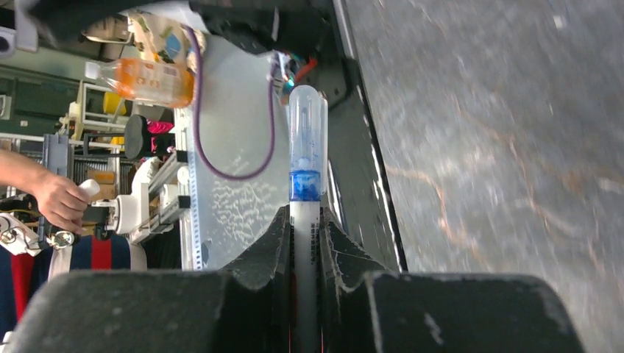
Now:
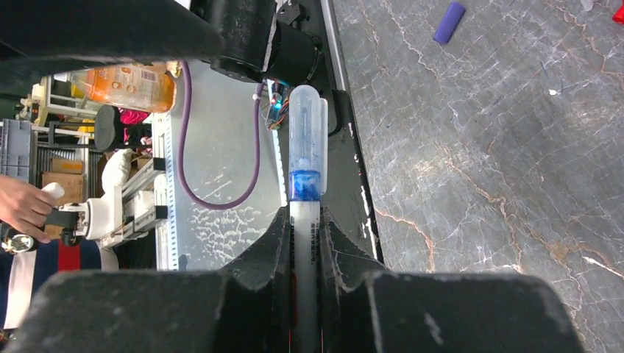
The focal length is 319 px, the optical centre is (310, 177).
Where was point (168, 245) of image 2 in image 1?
[191, 234]
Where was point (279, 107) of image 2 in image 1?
[291, 84]
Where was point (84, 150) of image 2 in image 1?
[116, 160]
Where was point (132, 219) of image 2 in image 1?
[157, 213]
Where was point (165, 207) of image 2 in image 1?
[188, 197]
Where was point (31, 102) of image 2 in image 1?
[68, 120]
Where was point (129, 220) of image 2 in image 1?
[155, 214]
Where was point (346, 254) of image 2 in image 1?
on the gripper
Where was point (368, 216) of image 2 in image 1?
[379, 175]
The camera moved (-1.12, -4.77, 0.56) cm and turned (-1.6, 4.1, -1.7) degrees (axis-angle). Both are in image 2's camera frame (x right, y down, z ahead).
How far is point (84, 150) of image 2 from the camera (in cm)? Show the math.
Match in image 1: (116, 160)
Lens distortion: small
Corrected for the turn = (116, 160) rotated by (1.6, -4.1, 1.7) degrees = (84, 144)
Shift in y = 144 - 150 = -6 px, too small to triangulate
Depth by eye ~ 312.2 cm
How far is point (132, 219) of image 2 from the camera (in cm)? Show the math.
Match in image 1: (157, 213)
Lens distortion: small
Corrected for the turn = (157, 213) rotated by (1.6, -4.1, 1.7) degrees = (127, 200)
Shift in y = 200 - 219 = -19 px
Pixels from centre = 200 - 177 = 23 px
Depth = (focal length * move down - pixels from centre * move ahead) / shift = (319 * (-4.77) - 23 * 0.56) / (-19) = (-1521.63 - 12.88) / (-19) = -1534.51 / (-19) = 80.8 cm
